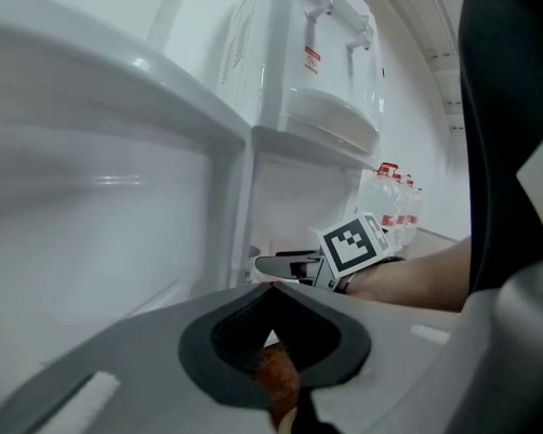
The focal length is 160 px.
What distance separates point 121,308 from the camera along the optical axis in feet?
0.299

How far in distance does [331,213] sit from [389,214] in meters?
0.736

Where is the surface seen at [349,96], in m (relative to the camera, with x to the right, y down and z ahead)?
(0.163, -0.232, 0.264)

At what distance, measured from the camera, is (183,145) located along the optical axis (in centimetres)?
11.9

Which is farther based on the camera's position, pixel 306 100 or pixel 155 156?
pixel 306 100

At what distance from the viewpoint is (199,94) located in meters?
0.078

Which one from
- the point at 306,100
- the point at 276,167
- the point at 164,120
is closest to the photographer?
the point at 164,120

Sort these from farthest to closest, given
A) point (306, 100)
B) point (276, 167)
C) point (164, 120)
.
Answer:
1. point (276, 167)
2. point (306, 100)
3. point (164, 120)

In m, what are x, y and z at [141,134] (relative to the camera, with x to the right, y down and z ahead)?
(-0.085, -0.054, 0.079)

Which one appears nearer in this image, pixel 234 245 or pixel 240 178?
pixel 240 178

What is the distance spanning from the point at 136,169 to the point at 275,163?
0.666 feet

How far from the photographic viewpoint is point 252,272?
11.43 inches

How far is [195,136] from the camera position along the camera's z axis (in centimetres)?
12.3

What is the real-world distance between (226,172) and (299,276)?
18.0 cm

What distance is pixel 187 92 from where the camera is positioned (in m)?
0.070

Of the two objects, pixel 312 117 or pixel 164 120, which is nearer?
pixel 164 120

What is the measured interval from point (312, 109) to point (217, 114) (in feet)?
0.437

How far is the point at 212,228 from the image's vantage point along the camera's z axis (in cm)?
19.0

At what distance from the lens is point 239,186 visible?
176mm

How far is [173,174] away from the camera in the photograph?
0.389 feet

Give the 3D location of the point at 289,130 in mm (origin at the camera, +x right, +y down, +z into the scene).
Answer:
(24, -105, 183)

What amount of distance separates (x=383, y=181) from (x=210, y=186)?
1048mm
